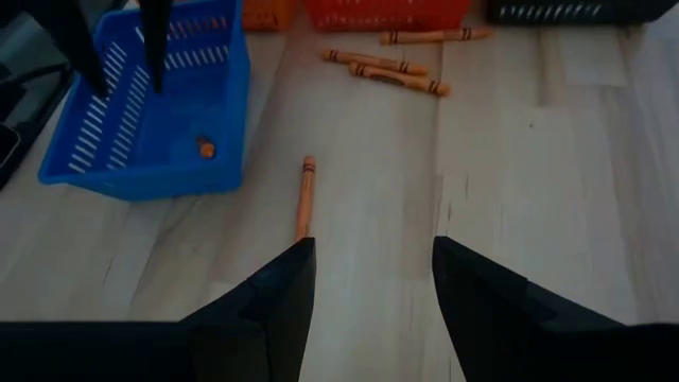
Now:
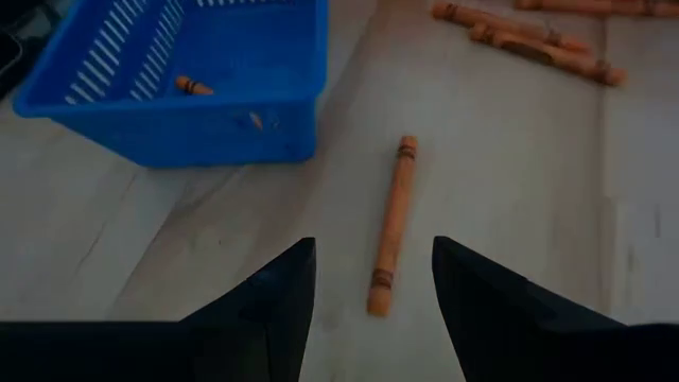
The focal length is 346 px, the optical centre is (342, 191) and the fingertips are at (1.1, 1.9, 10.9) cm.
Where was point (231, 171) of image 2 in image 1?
[194, 200]
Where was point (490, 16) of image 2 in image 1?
[360, 56]
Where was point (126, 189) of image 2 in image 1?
[122, 220]
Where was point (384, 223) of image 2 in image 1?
[297, 219]
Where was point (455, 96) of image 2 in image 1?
[340, 119]
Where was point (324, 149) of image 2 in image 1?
[253, 174]
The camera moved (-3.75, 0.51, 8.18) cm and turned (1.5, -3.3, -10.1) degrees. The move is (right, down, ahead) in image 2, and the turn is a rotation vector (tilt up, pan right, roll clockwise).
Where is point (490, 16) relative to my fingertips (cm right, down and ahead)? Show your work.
In image 1: (360, 56)
Lens distortion: small
With the camera's turn undone = (360, 56) rotated by (-1.5, 3.3, 10.1) degrees = (402, 72)
Parallax in x = 402 - 490 = -88 px
Pixels from centre = 402 - 342 = 60 px
Depth = (focal length * move right - pixels from centre * move ahead) / parallax = (346 * (-3.75) - 60 * 8.18) / (-88) = (-1297.5 - 490.8) / (-88) = -1788.3 / (-88) = 20.3 cm
Right of the camera: about 8.8 cm
Down from the camera: about -10.4 cm
From the fingertips = (right, down, depth) - fingertips = (8.8, -10.4, 20.3) - (1.1, 1.9, 10.9) = (7.7, -12.3, 9.4) cm
Is that point where the fingertips would close? no
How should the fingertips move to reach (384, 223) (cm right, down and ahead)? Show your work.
In image 1: (297, 219)
Lens distortion: small
With the camera's turn undone = (297, 219) rotated by (-1.5, 3.3, 10.1) degrees = (312, 221)
Parallax in x = 312 - 384 = -72 px
Pixels from centre = 312 - 342 = -30 px
Depth = (focal length * move right - pixels from centre * move ahead) / parallax = (346 * (-3.75) - (-30) * 8.18) / (-72) = (-1297.5 - (-245.4)) / (-72) = -1052.1 / (-72) = 14.6 cm
Right of the camera = (x - centre x) * depth / focal length = (384 - 342) * 14.6 / 346 = 1.8 cm
Down from the camera = (y - centre y) * depth / focal length = (223 - 191) * 14.6 / 346 = 1.4 cm
From the fingertips = (right, down, depth) - fingertips = (1.8, 1.4, 14.6) - (1.1, 1.9, 10.9) = (0.7, -0.5, 3.7) cm
Is that point where the fingertips would close? no
